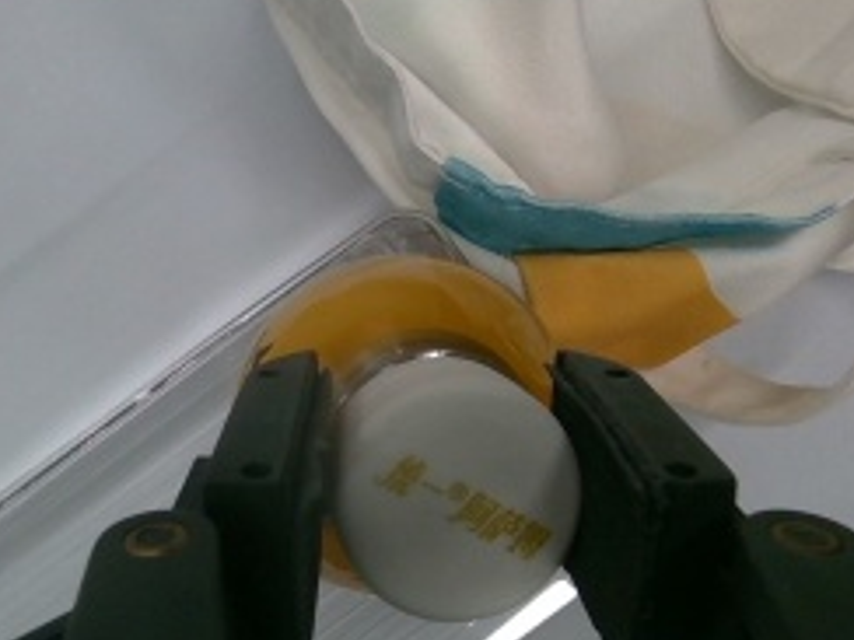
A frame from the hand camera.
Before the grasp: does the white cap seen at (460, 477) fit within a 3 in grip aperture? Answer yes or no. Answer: yes
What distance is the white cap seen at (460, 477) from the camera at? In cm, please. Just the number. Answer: 9.0
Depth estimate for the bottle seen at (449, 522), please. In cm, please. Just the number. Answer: 9.0
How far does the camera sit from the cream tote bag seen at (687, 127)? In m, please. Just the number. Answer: 0.257
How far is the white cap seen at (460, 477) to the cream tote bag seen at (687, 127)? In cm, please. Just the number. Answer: 21.6
